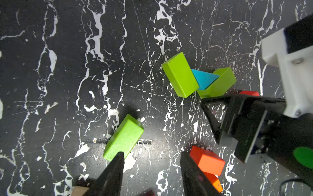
Q1. What forward advance puts the fingertips level with the teal triangle seen at (204, 79)? Answer in a sentence.
A1. Ignoring sideways offset, the teal triangle seen at (204, 79) is ahead of the fingertips along the tool axis by 107 millimeters.

Q2. Range to the red brick seen at (207, 160)? Answer in a sentence.
A2. The distance from the camera to the red brick seen at (207, 160) is 195 millimeters.

Q3. From the gripper's perspective, how far above or below its aim is the teal triangle seen at (204, 79)? Answer in a sentence.
A3. In end-effector coordinates, the vertical delta from the gripper's pointing axis to the teal triangle seen at (204, 79) is 31 millimeters up.

Q4. wrist camera vertical offset from the tool axis to the red brick seen at (207, 160)
Answer in a sentence.
A4. The tool-frame vertical offset from the gripper line to the red brick seen at (207, 160) comes out to 95 millimeters down.

Q5. how far left or right do the fingers have to go to be in line with the red brick seen at (207, 160)
Answer in a sentence.
A5. Taken left-right from the claw, the red brick seen at (207, 160) is located 96 millimeters right.

